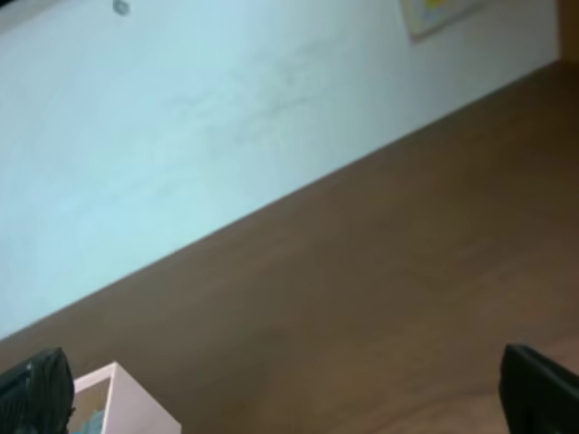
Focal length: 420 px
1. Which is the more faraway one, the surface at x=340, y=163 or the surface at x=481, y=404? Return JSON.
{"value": "surface at x=340, y=163"}
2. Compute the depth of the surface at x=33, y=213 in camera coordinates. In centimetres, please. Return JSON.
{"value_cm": 58.5}
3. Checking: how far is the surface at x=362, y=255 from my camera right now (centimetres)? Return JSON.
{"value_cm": 48.1}
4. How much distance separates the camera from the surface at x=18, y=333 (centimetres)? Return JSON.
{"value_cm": 64.1}
